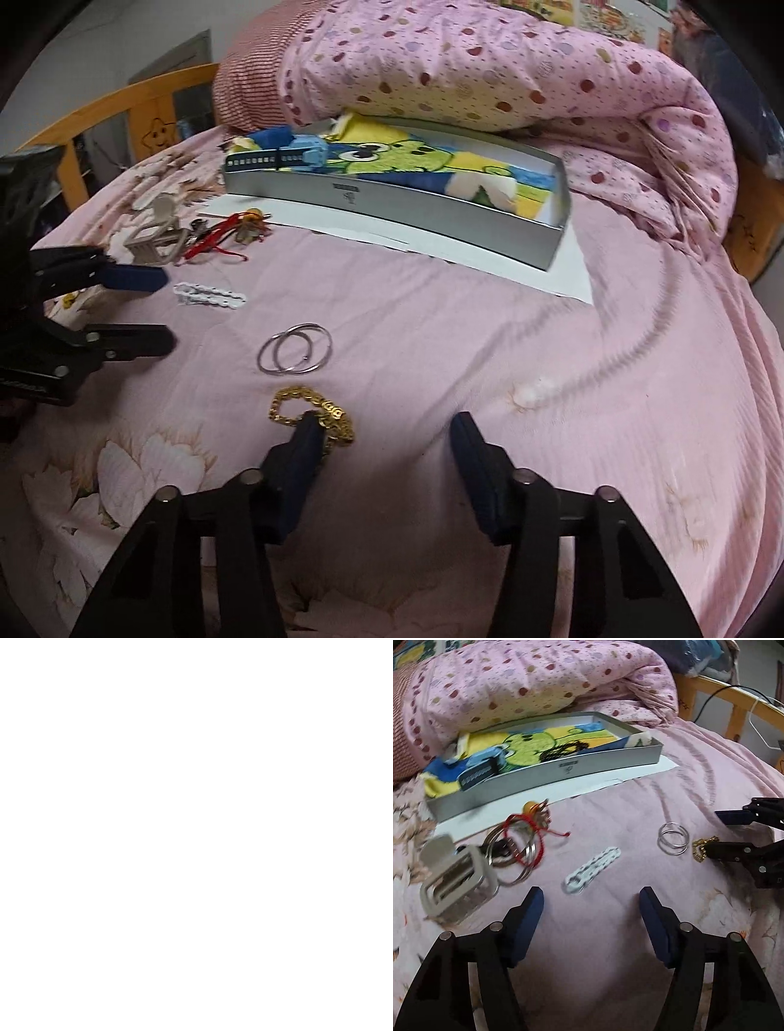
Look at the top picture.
The direct distance between the spot at <605, 423> and the tray located at <441, 223> works out to 7 inches.
Out of the spot at <566, 218> and the spot at <605, 423>, closest to the camera is the spot at <605, 423>.
As far as I can tell, the tray located at <441, 223> is 8 inches from the camera.
As far as I can tell, the spot at <484, 265> is 7 inches from the camera.
Of the spot at <321, 333> and the spot at <217, 403>, the one sitting further away is the spot at <321, 333>.
